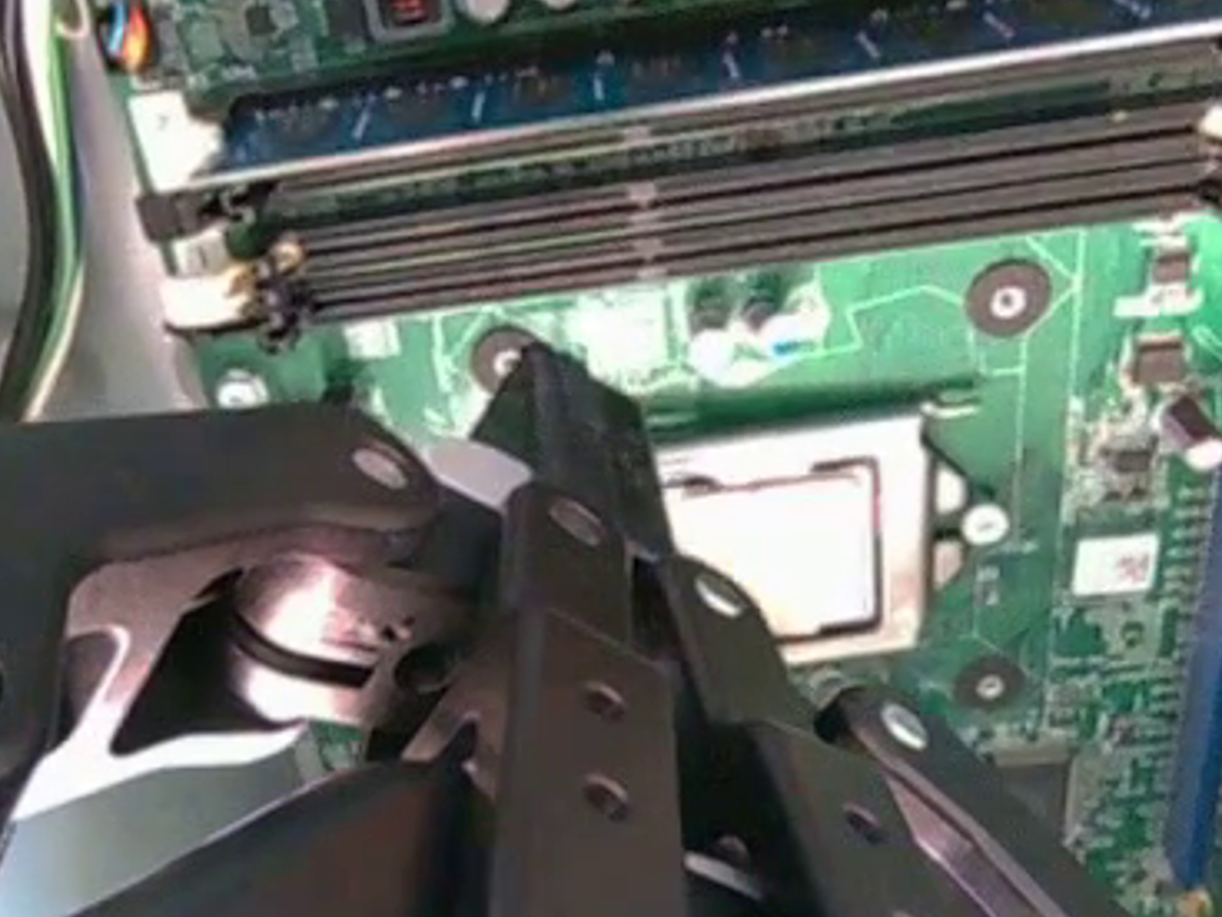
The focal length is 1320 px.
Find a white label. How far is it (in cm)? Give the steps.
Pixel: (1114, 563)
Edges: (1074, 564), (1157, 564)
Apparent span = 1157 − 1074 = 83 px
Physical span ≈ 1.4 cm
Distance from the camera = focal length × physical span / apparent span = 1320 × 1.4 / 83 = 22.3 cm
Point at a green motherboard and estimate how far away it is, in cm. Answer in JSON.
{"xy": [1041, 347], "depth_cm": 20.0}
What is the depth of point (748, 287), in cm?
19.9
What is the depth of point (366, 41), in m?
0.18
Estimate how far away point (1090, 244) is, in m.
0.19
